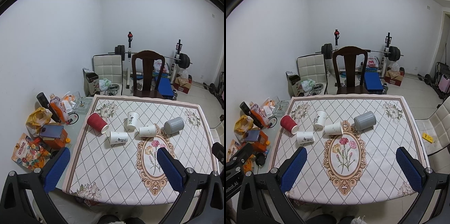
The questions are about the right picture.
need width of the paper cups @ 333,128
a) 6.0 cm
b) 2.2 cm
c) 3.6 cm
a
